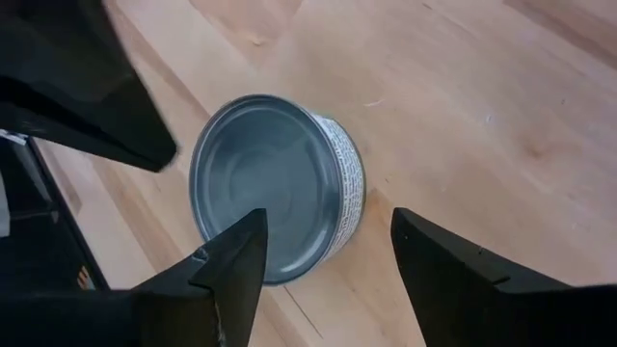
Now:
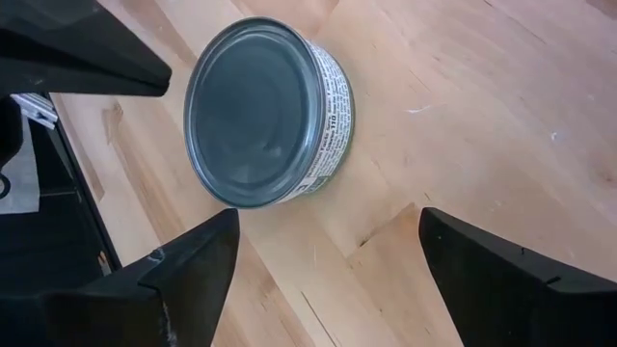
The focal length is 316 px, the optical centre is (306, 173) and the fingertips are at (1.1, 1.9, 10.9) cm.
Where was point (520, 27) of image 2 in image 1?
[454, 25]
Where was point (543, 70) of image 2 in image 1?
[475, 61]
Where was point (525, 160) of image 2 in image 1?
[467, 141]
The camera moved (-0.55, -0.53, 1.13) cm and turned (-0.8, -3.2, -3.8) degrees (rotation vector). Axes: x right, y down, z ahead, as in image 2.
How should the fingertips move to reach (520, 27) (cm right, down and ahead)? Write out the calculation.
In image 1: (454, 25)
Lens distortion: small
Corrected for the turn = (454, 25) rotated by (0.8, 3.2, 3.8) degrees = (487, 26)
Disparity in x = 487 − 520 = -33 px
Pixels from centre = 487 − 306 = 181 px
Depth = (focal length × move right − pixels from centre × move ahead) ÷ disparity = (316 × (-0.55) − 181 × 1.13) ÷ (-33) = (-173.8 − 204.53) ÷ (-33) = -378.33 ÷ (-33) = 11.5 cm
Right of the camera = (x − centre x) × depth ÷ focal length = (520 − 306) × 11.5 ÷ 316 = 7.8 cm
Down from the camera = (y − centre y) × depth ÷ focal length = (27 − 173) × 11.5 ÷ 316 = -5.3 cm
Offset = (right, down, depth) − fingertips = (7.8, -5.3, 11.5) − (1.1, 1.9, 10.9) = (6.7, -7.2, 0.6) cm
Between the fingers? no
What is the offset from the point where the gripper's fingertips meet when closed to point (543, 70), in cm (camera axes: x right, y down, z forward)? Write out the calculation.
In image 1: (475, 61)
Lens distortion: small
Corrected for the turn = (475, 61) rotated by (0.8, 3.2, 3.8) degrees = (507, 65)
Disparity in x = 507 − 543 = -36 px
Pixels from centre = 507 − 306 = 201 px
Depth = (focal length × move right − pixels from centre × move ahead) ÷ disparity = (316 × (-0.55) − 201 × 1.13) ÷ (-36) = (-173.8 − 227.13) ÷ (-36) = -400.93 ÷ (-36) = 11.1 cm
Right of the camera = (x − centre x) × depth ÷ focal length = (543 − 306) × 11.1 ÷ 316 = 8.3 cm
Down from the camera = (y − centre y) × depth ÷ focal length = (70 − 173) × 11.1 ÷ 316 = -3.6 cm
Offset = (right, down, depth) − fingertips = (8.3, -3.6, 11.1) − (1.1, 1.9, 10.9) = (7.2, -5.5, 0.2) cm
Between the fingers? no
